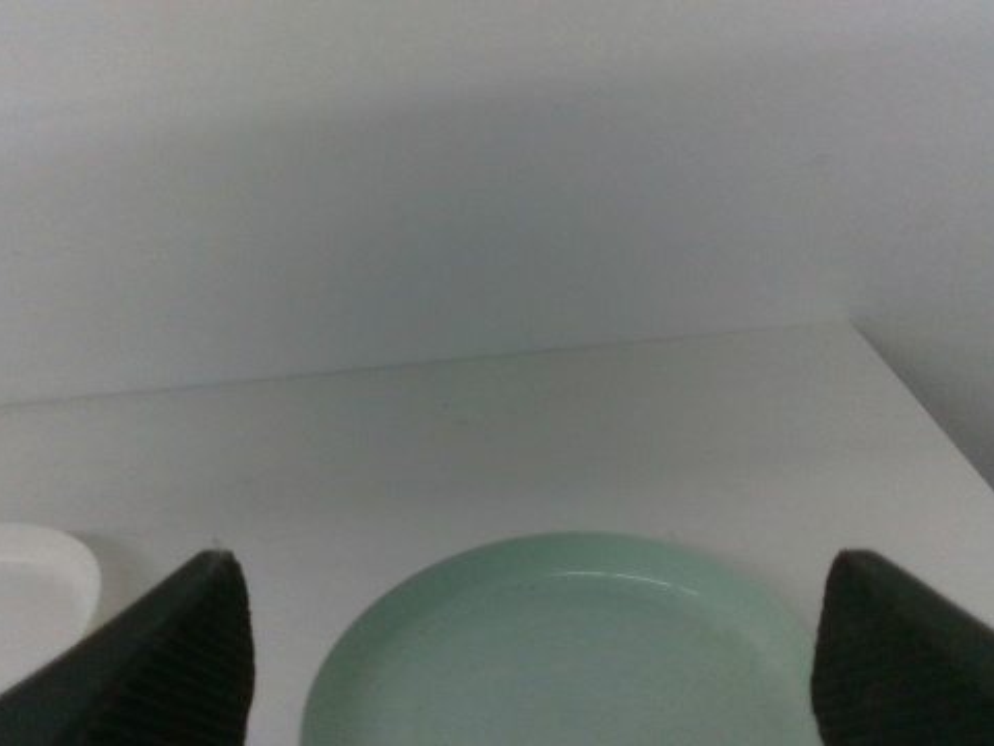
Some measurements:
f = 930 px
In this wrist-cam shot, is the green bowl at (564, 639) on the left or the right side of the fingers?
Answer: Pretty sure it's right.
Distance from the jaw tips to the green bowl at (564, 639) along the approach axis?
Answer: 22.1 cm.
